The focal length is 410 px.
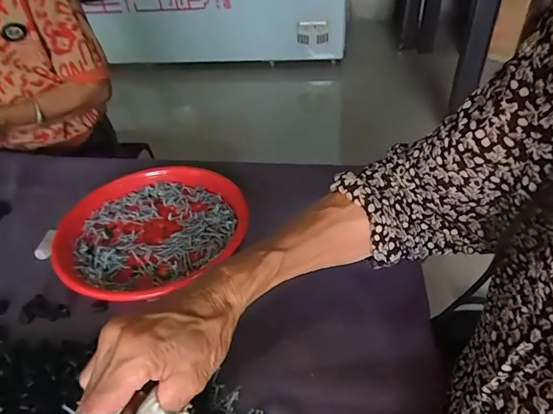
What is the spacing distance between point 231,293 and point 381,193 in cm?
15.9

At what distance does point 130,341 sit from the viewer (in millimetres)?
219

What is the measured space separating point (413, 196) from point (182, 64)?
2.159 meters

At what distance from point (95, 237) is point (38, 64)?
1.244 feet

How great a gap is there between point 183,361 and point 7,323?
0.322 metres

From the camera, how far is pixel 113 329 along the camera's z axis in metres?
0.232

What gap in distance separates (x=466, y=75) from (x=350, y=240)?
4.298ft

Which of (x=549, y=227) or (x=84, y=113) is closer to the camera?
(x=549, y=227)

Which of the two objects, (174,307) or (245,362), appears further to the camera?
(245,362)

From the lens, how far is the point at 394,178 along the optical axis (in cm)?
35.1

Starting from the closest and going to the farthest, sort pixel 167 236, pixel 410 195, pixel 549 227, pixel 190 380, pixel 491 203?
pixel 190 380 < pixel 549 227 < pixel 491 203 < pixel 410 195 < pixel 167 236

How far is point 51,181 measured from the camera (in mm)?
634

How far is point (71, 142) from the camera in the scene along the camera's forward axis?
79.4 cm

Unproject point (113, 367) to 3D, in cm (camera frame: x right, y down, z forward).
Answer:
(-8.7, 8.5, 21.6)

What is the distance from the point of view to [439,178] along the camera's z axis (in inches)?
12.56

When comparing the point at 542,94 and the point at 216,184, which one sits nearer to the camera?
the point at 542,94

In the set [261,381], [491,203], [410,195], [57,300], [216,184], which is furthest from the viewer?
[216,184]

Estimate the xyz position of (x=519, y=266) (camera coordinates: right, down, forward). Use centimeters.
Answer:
(17.8, 4.3, 29.9)

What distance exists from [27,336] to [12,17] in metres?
0.533

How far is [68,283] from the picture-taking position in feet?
1.493

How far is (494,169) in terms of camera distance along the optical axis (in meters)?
0.288

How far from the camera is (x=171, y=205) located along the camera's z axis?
57.7cm

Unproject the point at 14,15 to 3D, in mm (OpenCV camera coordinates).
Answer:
(-427, -312, 660)
